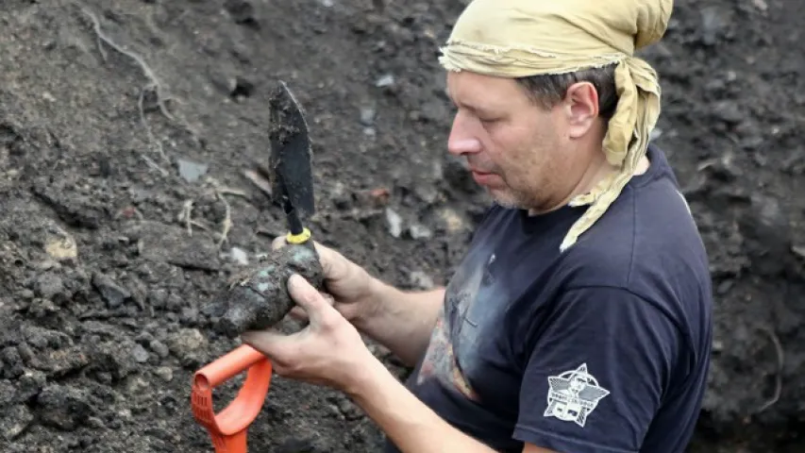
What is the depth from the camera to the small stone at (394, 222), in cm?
785.5
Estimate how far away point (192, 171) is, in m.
7.207
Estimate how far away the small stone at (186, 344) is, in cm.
609.4
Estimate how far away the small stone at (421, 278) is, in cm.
762.9
